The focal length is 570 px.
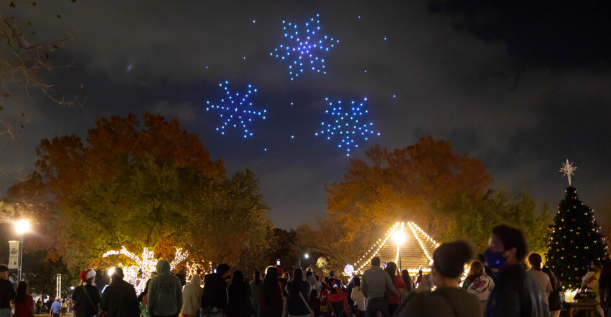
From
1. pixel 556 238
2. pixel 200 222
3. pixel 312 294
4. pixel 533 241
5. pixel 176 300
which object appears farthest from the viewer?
pixel 533 241

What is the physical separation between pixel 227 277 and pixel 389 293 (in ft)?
10.3

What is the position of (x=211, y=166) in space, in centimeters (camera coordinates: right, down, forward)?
(-784, 69, 4797)

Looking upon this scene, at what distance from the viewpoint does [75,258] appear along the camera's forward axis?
1379 inches

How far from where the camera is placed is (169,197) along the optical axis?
110 feet

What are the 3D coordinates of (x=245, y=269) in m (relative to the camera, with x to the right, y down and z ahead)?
(-3.60, 6.66, 34.34)

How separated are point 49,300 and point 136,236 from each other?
2252 cm

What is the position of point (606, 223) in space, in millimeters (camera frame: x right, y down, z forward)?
(30031, 6536, 57693)

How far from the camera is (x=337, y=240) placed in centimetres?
5552

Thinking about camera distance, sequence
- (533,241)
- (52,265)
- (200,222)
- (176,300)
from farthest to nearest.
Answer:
(52,265) > (533,241) > (200,222) > (176,300)

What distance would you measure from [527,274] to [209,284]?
23.9 feet

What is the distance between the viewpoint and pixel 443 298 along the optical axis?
3.22 meters

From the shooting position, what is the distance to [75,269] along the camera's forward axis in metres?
36.5

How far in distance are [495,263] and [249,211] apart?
3030 centimetres

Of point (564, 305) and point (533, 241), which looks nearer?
point (564, 305)

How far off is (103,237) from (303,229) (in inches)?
1304

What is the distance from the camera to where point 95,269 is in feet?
109

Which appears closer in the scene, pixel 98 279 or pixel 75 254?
pixel 98 279

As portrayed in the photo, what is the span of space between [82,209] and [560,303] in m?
29.2

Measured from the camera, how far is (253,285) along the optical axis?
52.1 ft

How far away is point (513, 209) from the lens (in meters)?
45.5

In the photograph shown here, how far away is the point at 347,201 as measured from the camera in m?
50.0
